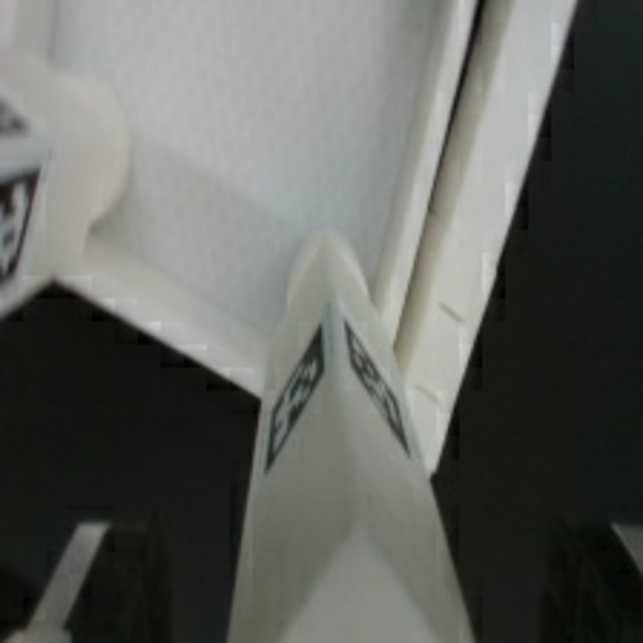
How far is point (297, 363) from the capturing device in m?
0.12

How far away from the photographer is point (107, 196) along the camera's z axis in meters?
0.17

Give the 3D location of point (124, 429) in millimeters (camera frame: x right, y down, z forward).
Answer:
(-92, 29, 208)

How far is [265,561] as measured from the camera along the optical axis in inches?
3.22

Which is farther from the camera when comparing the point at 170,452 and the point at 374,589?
the point at 170,452

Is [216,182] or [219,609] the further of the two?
[219,609]

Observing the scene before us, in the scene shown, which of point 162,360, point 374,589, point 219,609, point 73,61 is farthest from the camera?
point 219,609

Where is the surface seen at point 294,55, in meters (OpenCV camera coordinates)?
(-0.013, -0.059, 0.183)

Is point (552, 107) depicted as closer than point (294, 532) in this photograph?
No

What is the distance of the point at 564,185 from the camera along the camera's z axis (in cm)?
19.7

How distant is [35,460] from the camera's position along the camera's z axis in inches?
8.21

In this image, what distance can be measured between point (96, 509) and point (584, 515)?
0.770 feet

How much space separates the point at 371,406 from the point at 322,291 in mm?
42

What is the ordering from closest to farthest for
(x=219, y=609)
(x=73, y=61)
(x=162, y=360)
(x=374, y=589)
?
(x=374, y=589) < (x=73, y=61) < (x=162, y=360) < (x=219, y=609)

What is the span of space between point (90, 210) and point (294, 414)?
0.325 feet

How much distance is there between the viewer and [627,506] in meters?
0.22

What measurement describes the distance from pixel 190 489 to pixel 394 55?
14.3cm

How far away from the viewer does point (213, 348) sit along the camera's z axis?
0.561 feet

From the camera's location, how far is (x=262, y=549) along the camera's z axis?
8.5 centimetres

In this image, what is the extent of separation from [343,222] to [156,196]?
3.07 inches

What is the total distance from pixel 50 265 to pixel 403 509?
12.0 centimetres

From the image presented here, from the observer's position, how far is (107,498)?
0.21 metres

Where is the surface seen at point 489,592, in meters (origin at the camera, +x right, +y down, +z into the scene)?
(0.082, 0.078, 0.228)
